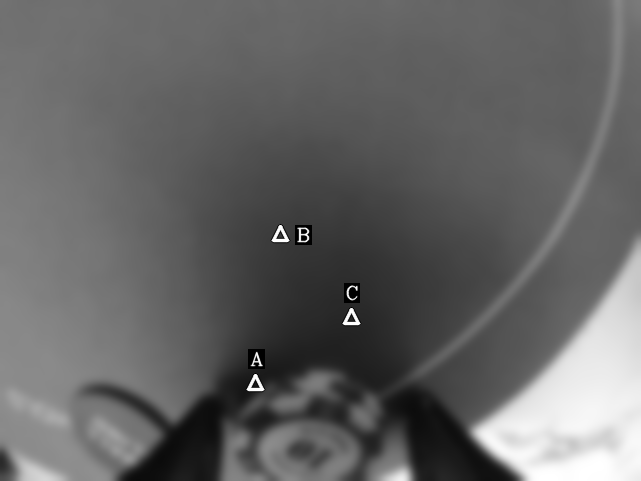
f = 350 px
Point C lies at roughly 3 inches from the camera.
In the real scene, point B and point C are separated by 1 inch, point to point.
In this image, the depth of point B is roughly 3 inches.
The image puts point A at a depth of 4 inches.
